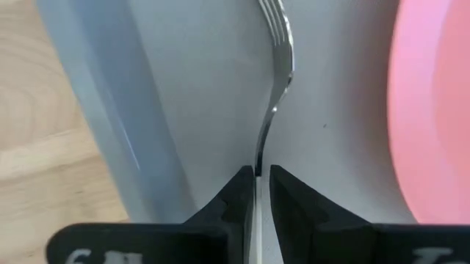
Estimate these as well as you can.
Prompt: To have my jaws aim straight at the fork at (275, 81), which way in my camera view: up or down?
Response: up

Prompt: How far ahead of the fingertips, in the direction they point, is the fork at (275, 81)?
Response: around 0.3 inches

